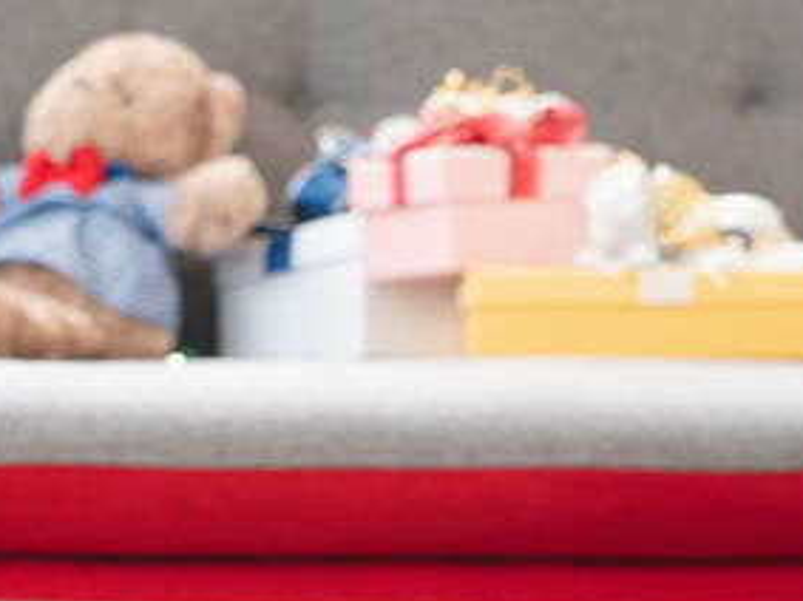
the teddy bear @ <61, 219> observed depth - 1.43m
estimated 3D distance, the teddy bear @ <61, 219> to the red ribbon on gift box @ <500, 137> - 0.36m
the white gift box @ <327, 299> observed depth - 1.37m
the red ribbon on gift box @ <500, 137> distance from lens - 1.32m
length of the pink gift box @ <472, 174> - 0.19m
